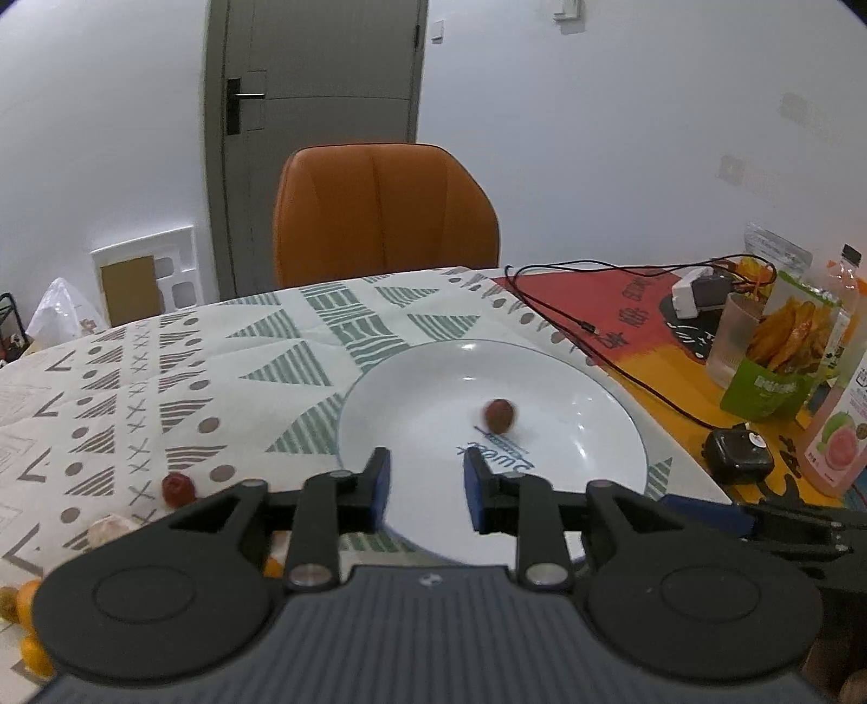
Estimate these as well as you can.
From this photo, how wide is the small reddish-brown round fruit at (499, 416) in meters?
0.026
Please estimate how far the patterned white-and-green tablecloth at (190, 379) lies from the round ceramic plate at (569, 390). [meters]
0.317
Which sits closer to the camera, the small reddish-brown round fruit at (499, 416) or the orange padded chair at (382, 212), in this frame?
small reddish-brown round fruit
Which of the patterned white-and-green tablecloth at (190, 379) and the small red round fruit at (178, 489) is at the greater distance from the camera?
patterned white-and-green tablecloth
